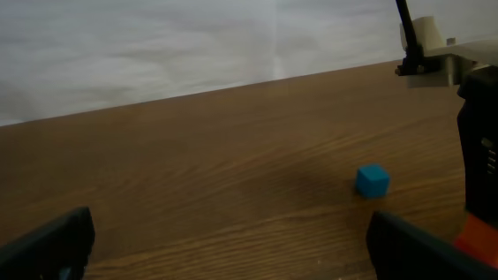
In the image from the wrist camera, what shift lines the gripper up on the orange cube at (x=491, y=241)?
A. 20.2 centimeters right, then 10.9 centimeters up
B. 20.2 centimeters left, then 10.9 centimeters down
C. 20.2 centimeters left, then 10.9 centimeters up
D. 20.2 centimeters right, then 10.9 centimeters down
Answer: D.
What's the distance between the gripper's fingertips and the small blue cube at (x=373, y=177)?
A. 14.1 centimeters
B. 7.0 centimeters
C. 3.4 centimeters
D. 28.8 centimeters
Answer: D.
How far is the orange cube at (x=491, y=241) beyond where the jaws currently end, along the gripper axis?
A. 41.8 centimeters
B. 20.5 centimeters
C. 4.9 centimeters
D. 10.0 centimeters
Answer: D.
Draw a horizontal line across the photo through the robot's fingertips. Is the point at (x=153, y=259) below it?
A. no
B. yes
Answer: B.
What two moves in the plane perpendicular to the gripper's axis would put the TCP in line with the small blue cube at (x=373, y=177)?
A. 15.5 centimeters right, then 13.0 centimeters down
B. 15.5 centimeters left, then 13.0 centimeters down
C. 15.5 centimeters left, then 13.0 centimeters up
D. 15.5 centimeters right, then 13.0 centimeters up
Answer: A.
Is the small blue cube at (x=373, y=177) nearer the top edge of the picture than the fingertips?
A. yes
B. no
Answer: A.
